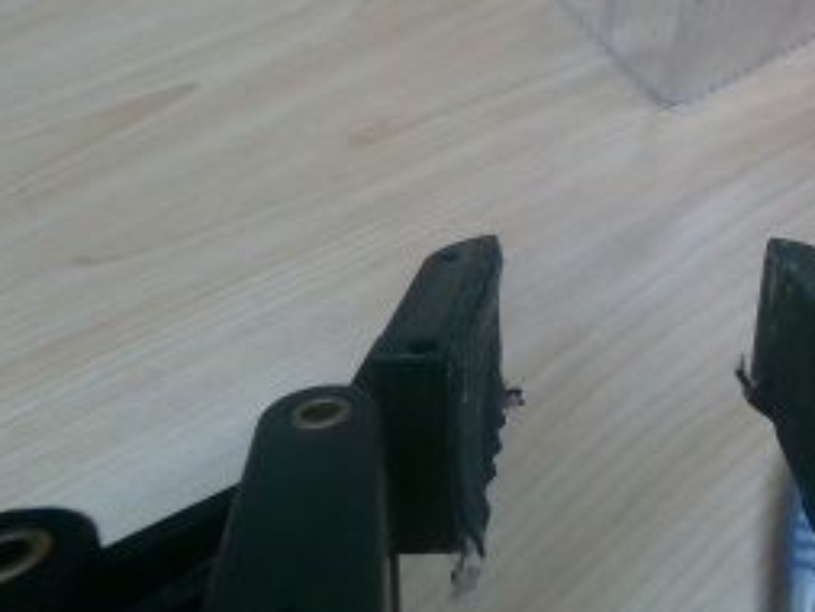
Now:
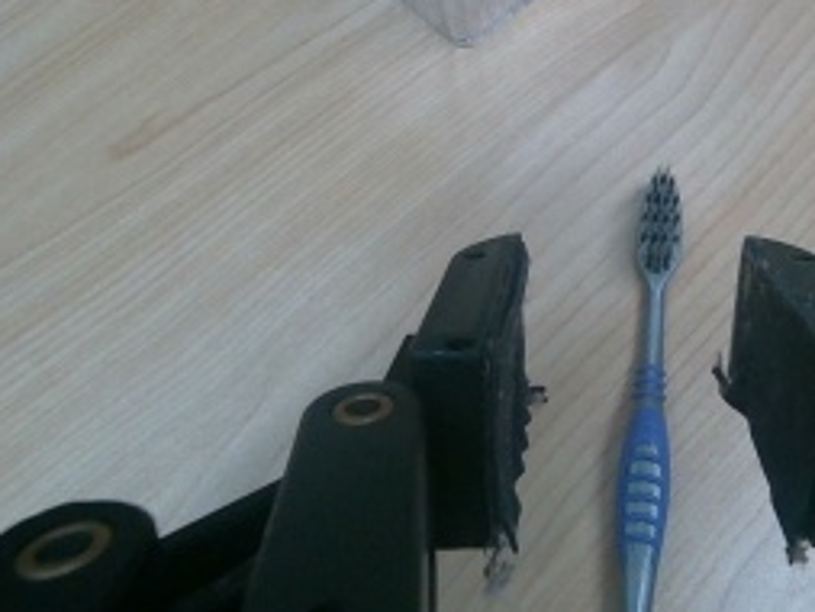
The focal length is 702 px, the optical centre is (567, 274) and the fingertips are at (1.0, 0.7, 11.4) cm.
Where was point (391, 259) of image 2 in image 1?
[586, 274]
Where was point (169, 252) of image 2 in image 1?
[387, 232]
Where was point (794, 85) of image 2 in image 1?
out of view
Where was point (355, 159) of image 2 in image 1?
[563, 184]
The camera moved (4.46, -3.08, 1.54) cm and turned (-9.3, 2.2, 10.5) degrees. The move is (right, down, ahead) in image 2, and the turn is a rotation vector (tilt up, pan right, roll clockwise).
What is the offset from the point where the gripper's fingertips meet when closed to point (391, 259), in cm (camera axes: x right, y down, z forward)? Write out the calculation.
In image 1: (586, 274)
Lens distortion: small
Without the rotation = (586, 274) rotated by (9.3, -2.2, -10.5) degrees = (548, 159)
Disparity in x = 548 − 391 = 157 px
Pixels from centre = 548 − 567 = -19 px
Depth = (focal length × move right − pixels from centre × move ahead) / disparity = (702 × 4.46 − (-19) × 1.54) / 157 = (3130.92 − (-29.26)) / 157 = 3160.18 / 157 = 20.1 cm
Right of the camera = (x − centre x) × depth / focal length = (391 − 567) × 20.1 / 702 = -5.0 cm
Down from the camera = (y − centre y) × depth / focal length = (259 − 274) × 20.1 / 702 = -0.4 cm
Offset = (right, down, depth) − fingertips = (-5.0, -0.4, 20.1) − (1.0, 0.7, 11.4) = (-6.0, -1.1, 8.7) cm
Would closing now pinch that exact spot? no
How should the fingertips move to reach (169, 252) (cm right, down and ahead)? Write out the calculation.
In image 1: (387, 232)
Lens distortion: small
Without the rotation = (387, 232) rotated by (9.3, -2.2, -10.5) degrees = (339, 153)
Disparity in x = 339 − 169 = 170 px
Pixels from centre = 339 − 567 = -228 px
Depth = (focal length × move right − pixels from centre × move ahead) / disparity = (702 × 4.46 − (-228) × 1.54) / 170 = (3130.92 − (-351.12)) / 170 = 3482.04 / 170 = 20.5 cm
Right of the camera = (x − centre x) × depth / focal length = (169 − 567) × 20.5 / 702 = -11.6 cm
Down from the camera = (y − centre y) × depth / focal length = (252 − 274) × 20.5 / 702 = -0.6 cm
Offset = (right, down, depth) − fingertips = (-11.6, -0.6, 20.5) − (1.0, 0.7, 11.4) = (-12.6, -1.3, 9.1) cm
Would closing now pinch that exact spot? no
